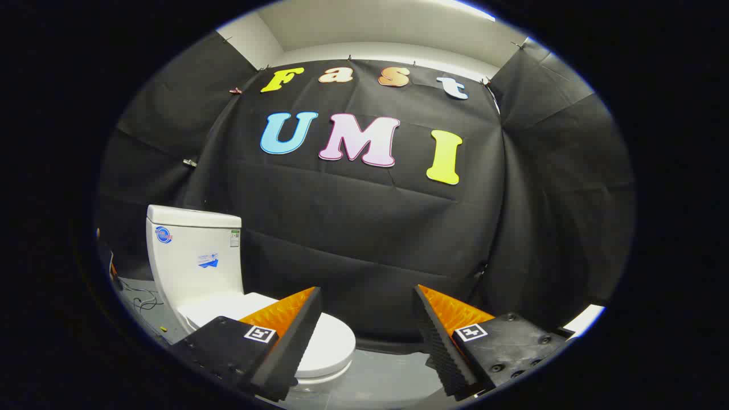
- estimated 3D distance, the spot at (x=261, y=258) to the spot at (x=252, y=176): 495 mm
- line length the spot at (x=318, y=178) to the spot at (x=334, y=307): 664 mm
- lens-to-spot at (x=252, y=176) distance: 841 mm
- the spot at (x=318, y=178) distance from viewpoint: 807 mm
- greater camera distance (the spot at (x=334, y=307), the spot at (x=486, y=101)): The spot at (x=486, y=101)
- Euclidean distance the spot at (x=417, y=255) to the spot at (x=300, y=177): 653 mm
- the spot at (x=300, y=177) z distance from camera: 814 mm
